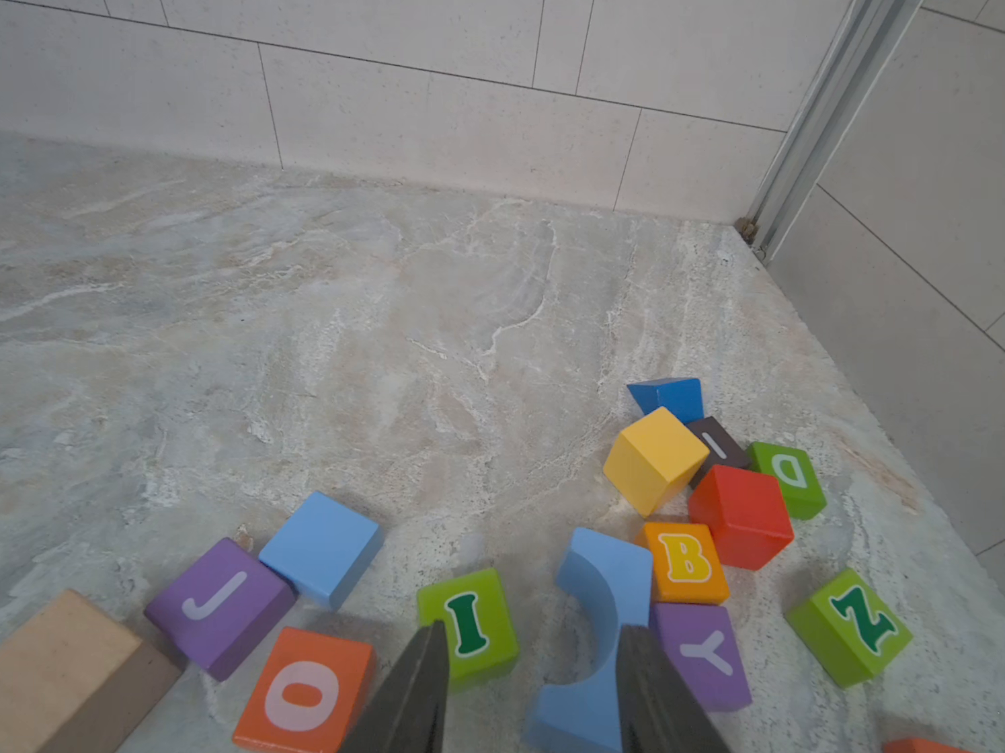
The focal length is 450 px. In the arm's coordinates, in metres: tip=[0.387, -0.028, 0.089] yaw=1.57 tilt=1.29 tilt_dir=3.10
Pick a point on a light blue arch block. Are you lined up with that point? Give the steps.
Light blue arch block: at (606, 570)
Where the gripper would land if it went straight down: (497, 739)
Gap right in the image ≈ 0.032 m
Gap up in the image ≈ 0.040 m
Image right, in the arm's axes = (cos(yaw), sin(yaw)) = (cos(1.57), sin(1.57)) = (0.001, 1.000)
Image up, in the arm's axes = (-sin(yaw), cos(yaw)) = (-1.000, 0.001)
Move = gap right × image right + gap up × image up = 0.032 × (0.001, 1.000) + 0.040 × (-1.000, 0.001) = (-0.040, 0.032) m
New position = tip + move = (0.387, -0.028) + (-0.040, 0.032) = (0.347, 0.004) m
Length of the move = √((-0.040)² + 0.032²) = 0.051 m
Lined up (within 0.02 m)? 0.051 ≥ 0.02, so no
